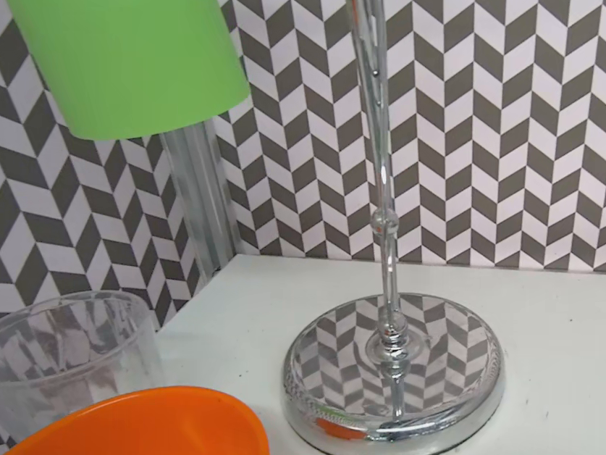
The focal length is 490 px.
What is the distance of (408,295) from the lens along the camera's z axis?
401mm

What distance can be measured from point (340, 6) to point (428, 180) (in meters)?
0.166

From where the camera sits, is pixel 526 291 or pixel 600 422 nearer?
pixel 600 422

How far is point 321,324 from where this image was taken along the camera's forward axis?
0.387 metres

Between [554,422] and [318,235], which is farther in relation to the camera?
[318,235]

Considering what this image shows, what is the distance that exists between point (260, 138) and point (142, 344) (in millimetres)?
256

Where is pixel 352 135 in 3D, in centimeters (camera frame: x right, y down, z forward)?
(5.3, -8.4, 49.8)

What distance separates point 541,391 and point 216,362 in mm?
254

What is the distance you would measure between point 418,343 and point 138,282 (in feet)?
0.946

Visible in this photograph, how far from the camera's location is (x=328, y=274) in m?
0.506

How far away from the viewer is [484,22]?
0.413 metres

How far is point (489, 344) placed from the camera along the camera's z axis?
32.9 cm

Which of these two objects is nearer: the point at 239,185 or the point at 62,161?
the point at 62,161

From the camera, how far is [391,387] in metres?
0.308

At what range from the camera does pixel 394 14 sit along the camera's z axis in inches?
17.29

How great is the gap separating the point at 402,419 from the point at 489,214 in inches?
10.26

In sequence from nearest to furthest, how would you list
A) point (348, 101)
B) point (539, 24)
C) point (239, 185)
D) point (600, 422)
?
1. point (600, 422)
2. point (539, 24)
3. point (348, 101)
4. point (239, 185)

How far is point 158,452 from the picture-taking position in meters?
0.294

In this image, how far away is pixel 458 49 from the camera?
0.429 m

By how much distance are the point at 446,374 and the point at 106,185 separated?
33.1cm

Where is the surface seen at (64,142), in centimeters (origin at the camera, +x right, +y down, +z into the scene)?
(-17.3, -5.8, 44.3)

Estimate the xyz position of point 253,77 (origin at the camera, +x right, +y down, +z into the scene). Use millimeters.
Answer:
(-40, -132, 508)

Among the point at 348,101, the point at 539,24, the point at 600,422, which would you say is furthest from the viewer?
the point at 348,101
